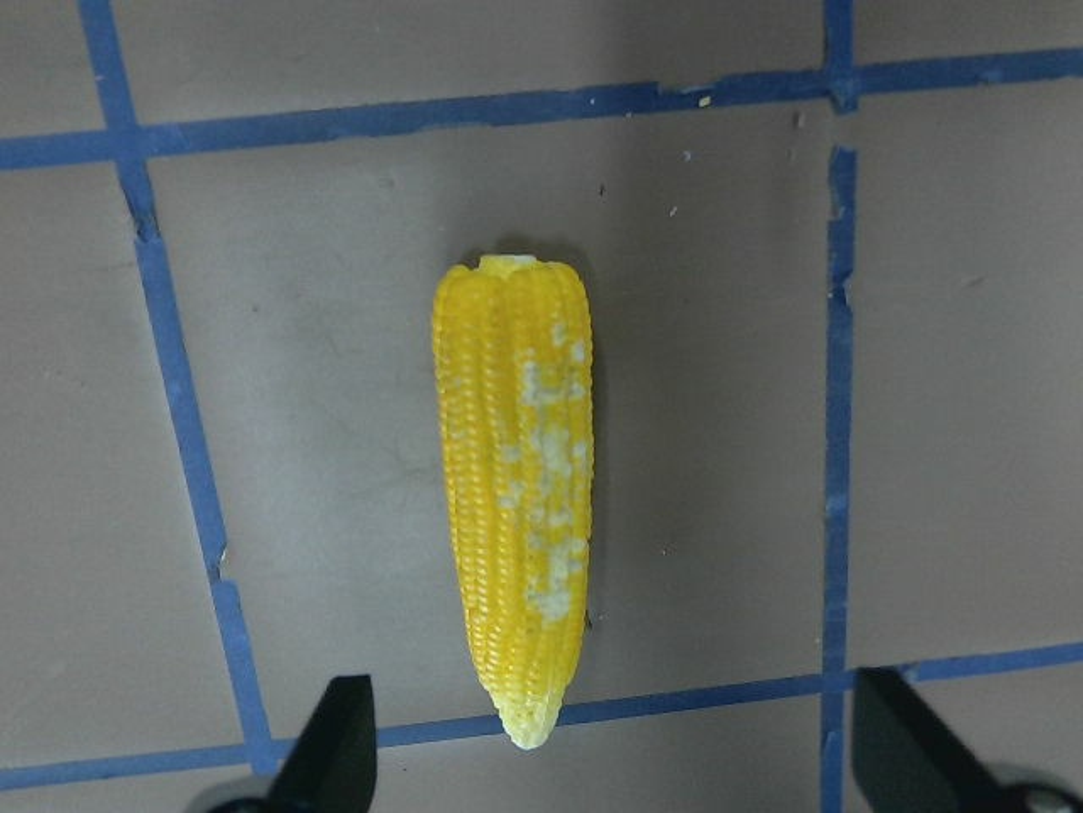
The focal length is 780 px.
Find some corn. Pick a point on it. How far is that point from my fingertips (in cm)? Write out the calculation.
Where the fingertips would meet: at (607, 691), depth ~ 16.0 cm
Corn: at (510, 320), depth ~ 23.5 cm
Ahead = object depth - fingertip depth = 23.5 - 16.0 = 7.5 cm
Right of the fingertips ~ -2.3 cm
Down from the fingertips ~ -8.4 cm
Total distance = sqrt(ahead**2 + right**2 + down**2) = sqrt(7.5**2 + (-2.3)**2 + (-8.4)**2) = 11.5 cm
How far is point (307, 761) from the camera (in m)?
0.116
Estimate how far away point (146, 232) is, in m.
0.260
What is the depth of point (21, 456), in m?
0.279
